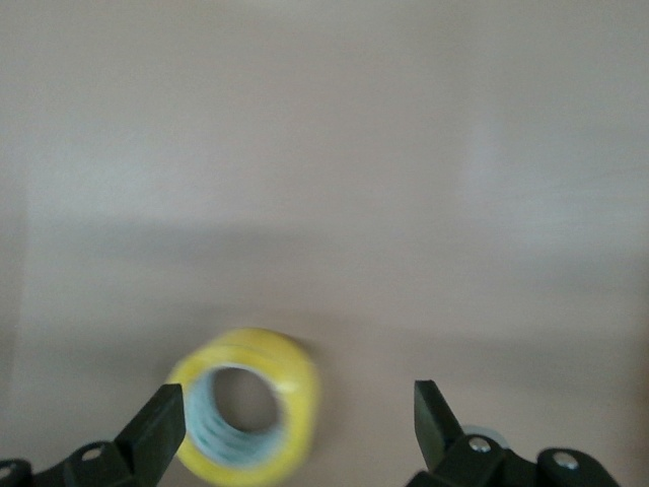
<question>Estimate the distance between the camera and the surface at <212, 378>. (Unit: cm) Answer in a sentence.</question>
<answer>The surface at <212, 378> lies at roughly 33.1 centimeters from the camera.</answer>
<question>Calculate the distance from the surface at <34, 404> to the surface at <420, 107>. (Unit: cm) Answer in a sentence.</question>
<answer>distance from the surface at <34, 404> to the surface at <420, 107> is roughly 42.5 centimeters</answer>
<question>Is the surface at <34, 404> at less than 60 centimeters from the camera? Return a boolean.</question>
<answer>True</answer>
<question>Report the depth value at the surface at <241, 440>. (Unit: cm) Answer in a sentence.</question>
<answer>Along the camera's viewing axis, the surface at <241, 440> is 31.5 centimeters out.</answer>
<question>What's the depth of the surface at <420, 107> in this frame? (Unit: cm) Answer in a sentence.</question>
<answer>The surface at <420, 107> lies at roughly 31.0 centimeters from the camera.</answer>
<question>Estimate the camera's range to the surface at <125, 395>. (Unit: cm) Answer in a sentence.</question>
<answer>The camera is separated from the surface at <125, 395> by 34.4 centimeters.</answer>
